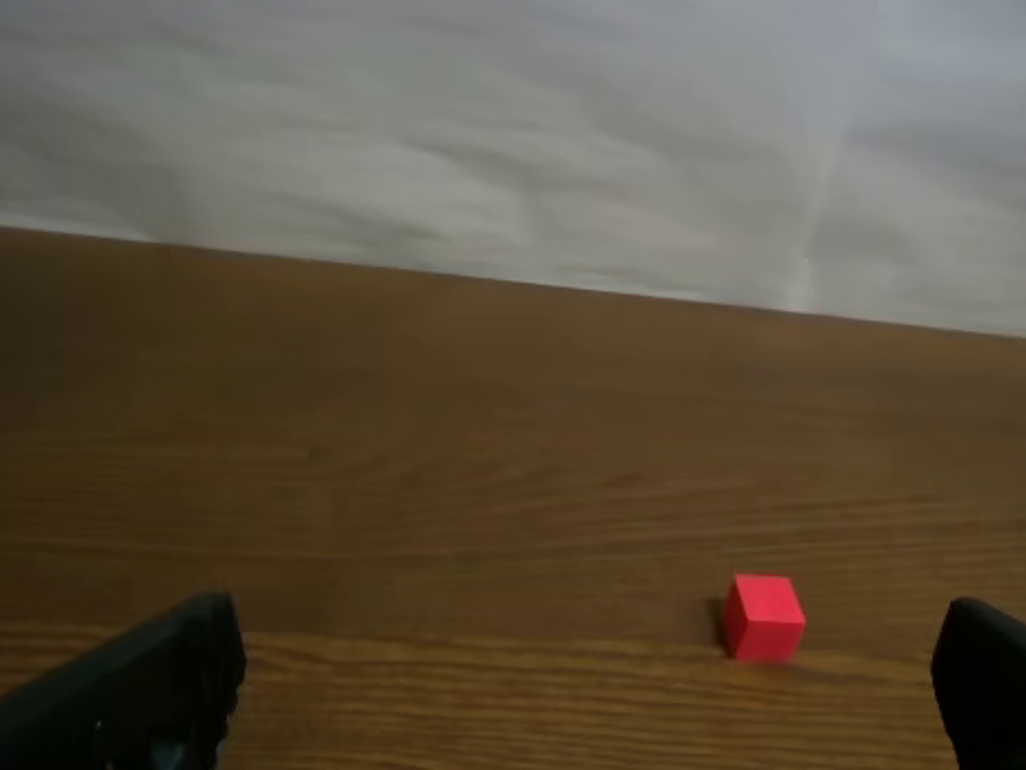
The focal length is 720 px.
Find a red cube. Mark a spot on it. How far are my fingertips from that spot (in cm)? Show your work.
Where the fingertips would meet: pixel (580, 642), depth ≈ 9.6 cm
Red cube: pixel (764, 619), depth ≈ 30.4 cm
Forward = object depth - fingertip depth = 30.4 - 9.6 = 20.8 cm
Right of the fingertips ≈ 7.8 cm
Down from the fingertips ≈ 6.7 cm
Distance = sqrt(forward^2 + right^2 + down^2) = sqrt(20.8^2 + 7.8^2 + 6.7^2) = 23.2 cm
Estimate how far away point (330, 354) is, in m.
0.490
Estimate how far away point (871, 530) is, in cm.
40.6
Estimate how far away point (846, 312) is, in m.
0.680
